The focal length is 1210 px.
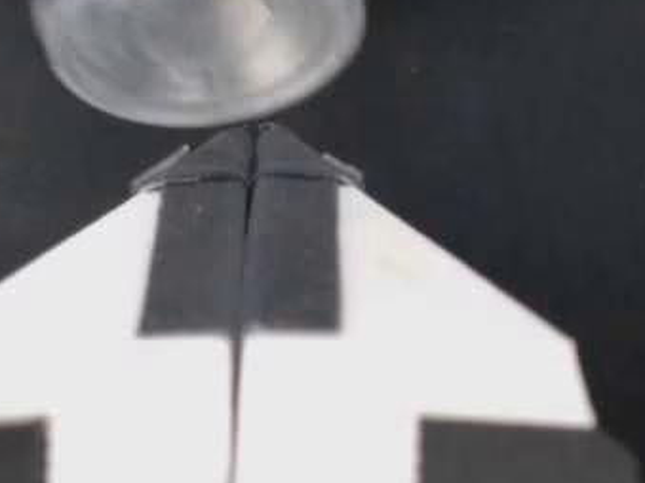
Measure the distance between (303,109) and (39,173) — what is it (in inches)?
2.06

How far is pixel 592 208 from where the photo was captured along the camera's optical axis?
202 millimetres

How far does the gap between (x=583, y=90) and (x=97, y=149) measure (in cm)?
8.7

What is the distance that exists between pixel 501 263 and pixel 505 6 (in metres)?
0.04

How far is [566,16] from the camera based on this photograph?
0.20m

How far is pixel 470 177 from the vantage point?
206 mm

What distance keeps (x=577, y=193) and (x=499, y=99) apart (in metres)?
0.02

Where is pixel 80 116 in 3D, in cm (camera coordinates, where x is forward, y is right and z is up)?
(22.4, -4.5, 2.3)

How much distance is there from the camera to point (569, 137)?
203 millimetres

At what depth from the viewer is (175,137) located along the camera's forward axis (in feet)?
0.72

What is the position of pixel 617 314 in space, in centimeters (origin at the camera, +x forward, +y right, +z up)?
(20.0, 4.7, -1.2)

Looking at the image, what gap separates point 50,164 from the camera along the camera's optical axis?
0.737 ft

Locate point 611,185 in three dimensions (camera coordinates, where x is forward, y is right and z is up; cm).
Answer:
(20.1, 4.7, 0.9)

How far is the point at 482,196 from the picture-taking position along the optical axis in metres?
0.21

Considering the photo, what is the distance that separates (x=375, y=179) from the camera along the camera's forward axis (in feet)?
0.69

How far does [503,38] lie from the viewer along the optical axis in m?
0.21
